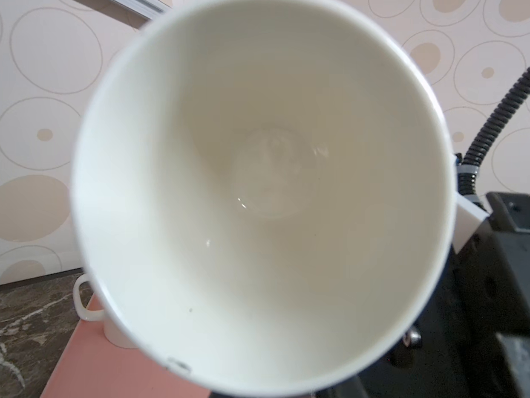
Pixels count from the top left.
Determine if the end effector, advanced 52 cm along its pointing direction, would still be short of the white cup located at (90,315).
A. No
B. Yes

A.

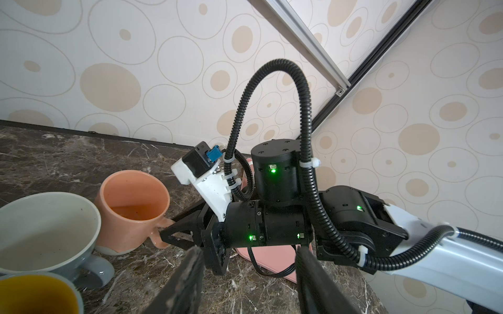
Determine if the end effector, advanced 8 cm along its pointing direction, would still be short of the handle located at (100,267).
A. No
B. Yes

A.

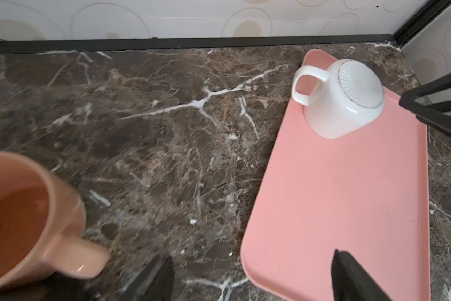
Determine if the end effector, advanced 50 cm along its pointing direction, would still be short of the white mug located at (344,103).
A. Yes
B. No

B.

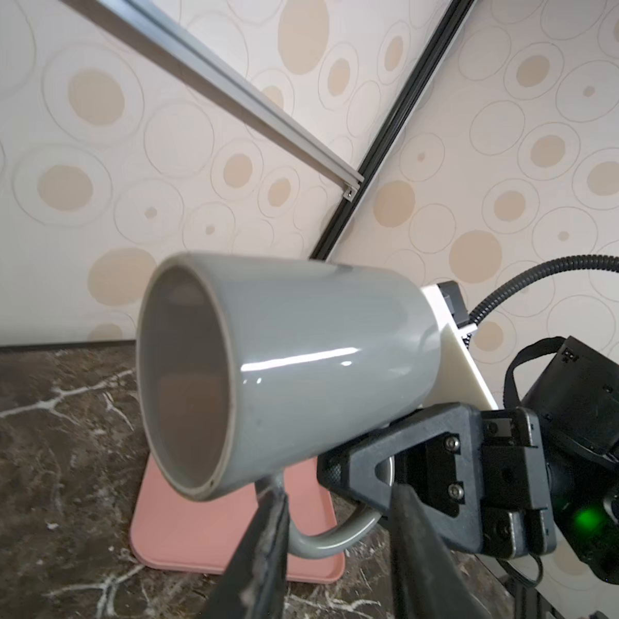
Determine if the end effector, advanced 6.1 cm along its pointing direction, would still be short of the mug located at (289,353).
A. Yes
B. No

B.

